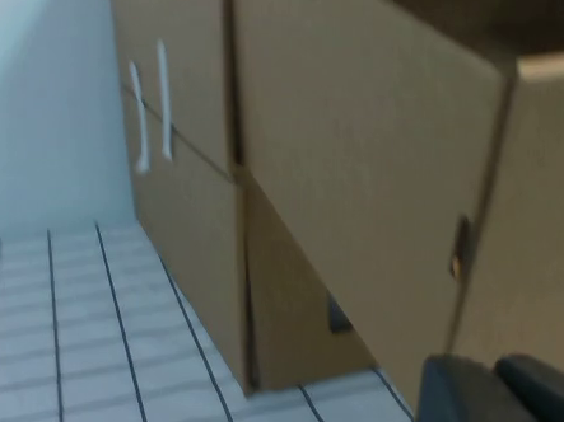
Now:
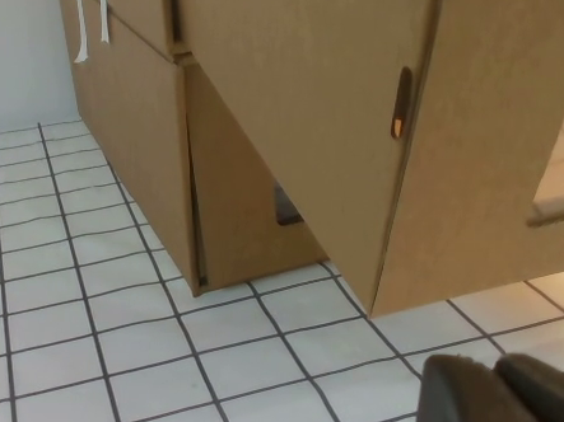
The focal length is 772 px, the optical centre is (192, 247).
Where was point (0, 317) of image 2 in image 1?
[56, 414]
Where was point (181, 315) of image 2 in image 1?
[233, 417]
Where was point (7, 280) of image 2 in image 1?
[63, 376]
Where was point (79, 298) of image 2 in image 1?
[133, 396]
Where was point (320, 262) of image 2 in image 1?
[372, 368]
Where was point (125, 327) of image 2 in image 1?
out of view
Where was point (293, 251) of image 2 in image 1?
[344, 354]
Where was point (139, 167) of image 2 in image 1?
[193, 268]
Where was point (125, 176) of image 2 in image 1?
[178, 276]
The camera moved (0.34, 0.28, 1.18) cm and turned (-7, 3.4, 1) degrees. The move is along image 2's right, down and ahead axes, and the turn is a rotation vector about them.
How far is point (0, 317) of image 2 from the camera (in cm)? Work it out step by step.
Match in image 1: (56, 414)
Lens distortion: small
Corrected for the turn = (56, 414) rotated by (7, -3.4, -1) degrees = (13, 321)
Disparity in x = 13 − 0 = 13 px
Pixels from centre = 13 − 192 = -179 px
Depth = (focal length × move right − pixels from centre × move ahead) ÷ disparity = (772 × 0.34 − (-179) × 1.18) ÷ 13 = (262.48 − (-211.22)) ÷ 13 = 473.7 ÷ 13 = 36.4 cm
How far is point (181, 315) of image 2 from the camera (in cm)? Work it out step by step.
Match in image 1: (233, 417)
Lens distortion: small
Corrected for the turn = (233, 417) rotated by (7, -3.4, -1) degrees = (189, 320)
Disparity in x = 189 − 181 = 8 px, too small to triangulate
Estimated depth ≈ 35.5 cm
